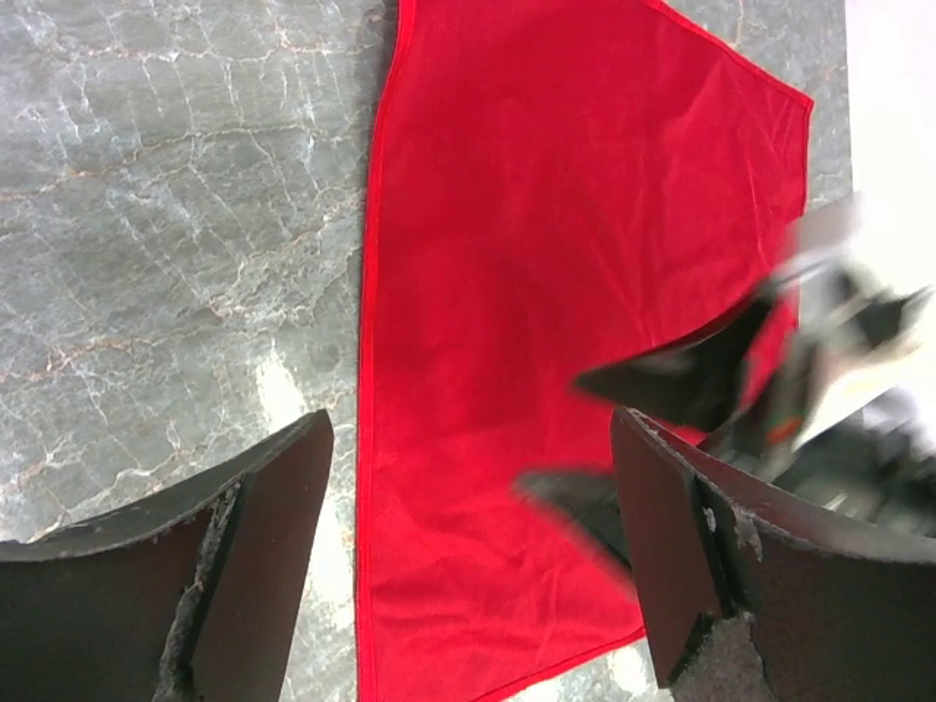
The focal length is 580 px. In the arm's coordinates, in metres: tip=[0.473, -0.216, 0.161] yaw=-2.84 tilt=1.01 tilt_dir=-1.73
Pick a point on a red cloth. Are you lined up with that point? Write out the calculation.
Red cloth: at (590, 171)
Going straight down, the gripper lands at: (290, 389)
Gap right in the image ≈ 0.196 m
Gap up in the image ≈ 0.134 m
Image right, in the arm's axes = (cos(yaw), sin(yaw)) = (cos(-2.84), sin(-2.84)) = (-0.955, -0.297)
Image up, in the arm's axes = (-sin(yaw), cos(yaw)) = (0.297, -0.955)
Move = gap right × image right + gap up × image up = 0.196 × (-0.955, -0.297) + 0.134 × (0.297, -0.955) = (-0.147, -0.186) m
New position = tip + move = (0.473, -0.216) + (-0.147, -0.186) = (0.326, -0.402) m
Length of the move = √((-0.147)² + (-0.186)²) = 0.237 m
Lined up (within 0.02 m)? 0.237 ≥ 0.02, so no
